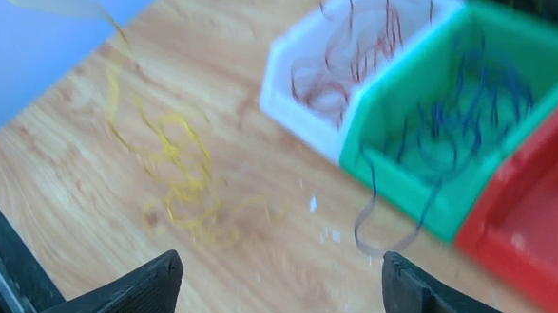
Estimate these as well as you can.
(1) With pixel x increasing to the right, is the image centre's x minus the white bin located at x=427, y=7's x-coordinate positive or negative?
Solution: Negative
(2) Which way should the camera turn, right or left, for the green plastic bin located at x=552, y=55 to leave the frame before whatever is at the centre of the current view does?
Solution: Left
